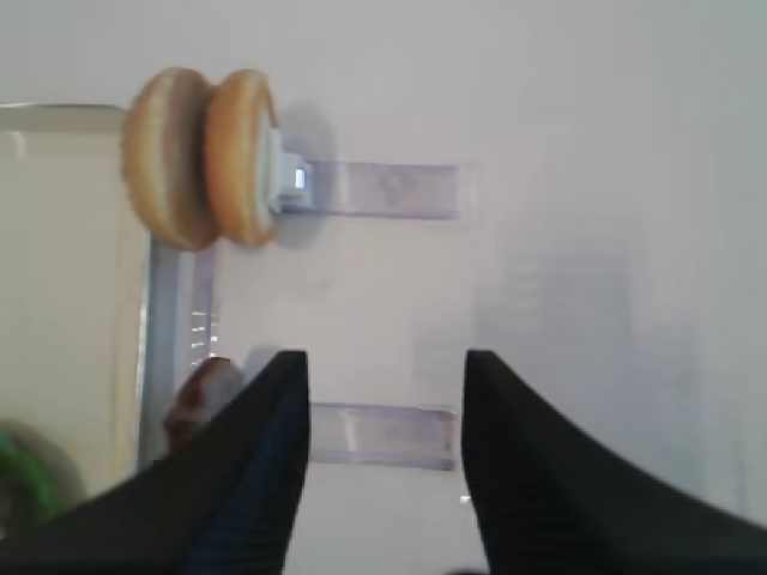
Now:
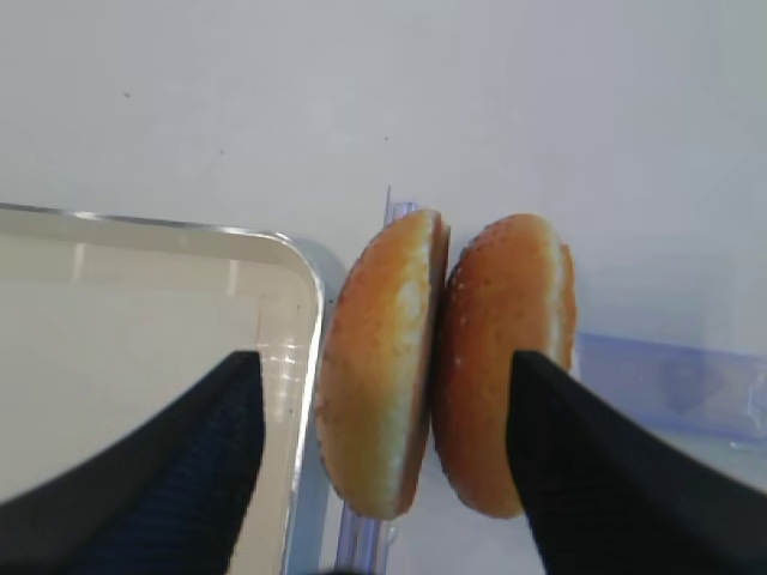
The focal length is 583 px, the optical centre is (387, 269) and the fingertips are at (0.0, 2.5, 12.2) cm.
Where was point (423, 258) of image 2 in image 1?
[167, 83]
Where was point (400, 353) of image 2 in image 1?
[150, 129]
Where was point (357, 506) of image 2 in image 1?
[150, 225]
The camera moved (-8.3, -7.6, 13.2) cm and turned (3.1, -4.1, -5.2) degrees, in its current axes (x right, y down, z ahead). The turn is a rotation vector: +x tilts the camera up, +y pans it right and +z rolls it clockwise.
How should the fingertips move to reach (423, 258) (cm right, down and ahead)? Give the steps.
Match in image 1: (167, 83)
Lens distortion: small
Without the rotation = (167, 83) rotated by (-3.1, 4.1, 5.2) degrees = (232, 104)
Shift in x = 232 - 423 = -191 px
Pixels from centre = 232 - 387 = -155 px
Depth = (focal length * move right - pixels from centre * move ahead) / shift = (583 * (-8.3) - (-155) * 13.2) / (-191) = (-4838.9 - (-2046)) / (-191) = -2792.9 / (-191) = 14.6 cm
Right of the camera = (x - centre x) * depth / focal length = (423 - 387) * 14.6 / 583 = 0.9 cm
Down from the camera = (y - centre y) * depth / focal length = (258 - 269) * 14.6 / 583 = -0.3 cm
From the fingertips = (right, down, depth) - fingertips = (0.9, -0.3, 14.6) - (0.0, 2.5, 12.2) = (0.9, -2.8, 2.4) cm
Would closing now pinch that exact spot? no
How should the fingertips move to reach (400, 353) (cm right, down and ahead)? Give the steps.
Match in image 1: (150, 129)
Lens distortion: small
Without the rotation = (150, 129) rotated by (-3.1, 4.1, 5.2) degrees = (211, 147)
Shift in y = 147 - 353 = -206 px
Pixels from centre = 147 - 269 = -122 px
Depth = (focal length * move down - pixels from centre * move ahead) / shift = (583 * (-7.6) - (-122) * 13.2) / (-206) = (-4430.8 - (-1610.4)) / (-206) = -2820.4 / (-206) = 13.7 cm
Right of the camera = (x - centre x) * depth / focal length = (400 - 387) * 13.7 / 583 = 0.3 cm
Down from the camera = (y - centre y) * depth / focal length = (353 - 269) * 13.7 / 583 = 2.0 cm
From the fingertips = (right, down, depth) - fingertips = (0.3, 2.0, 13.7) - (0.0, 2.5, 12.2) = (0.3, -0.5, 1.5) cm
Would closing now pinch that exact spot? no
